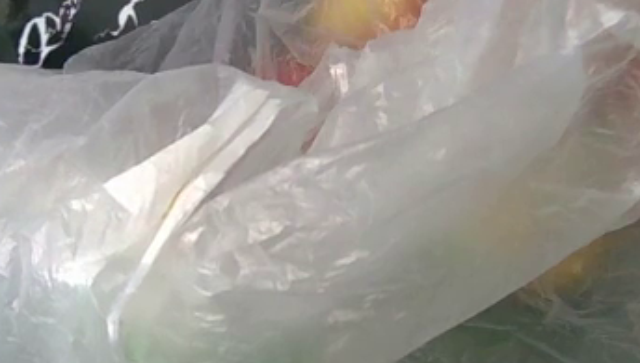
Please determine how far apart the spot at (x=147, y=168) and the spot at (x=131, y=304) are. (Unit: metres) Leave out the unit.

0.017

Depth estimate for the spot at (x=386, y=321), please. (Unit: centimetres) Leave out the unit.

9.7

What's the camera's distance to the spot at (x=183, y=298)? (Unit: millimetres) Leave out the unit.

92

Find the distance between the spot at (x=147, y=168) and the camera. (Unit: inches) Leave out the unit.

3.9

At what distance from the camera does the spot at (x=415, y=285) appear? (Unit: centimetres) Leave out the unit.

9.5

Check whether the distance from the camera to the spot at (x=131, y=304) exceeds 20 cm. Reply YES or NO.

NO

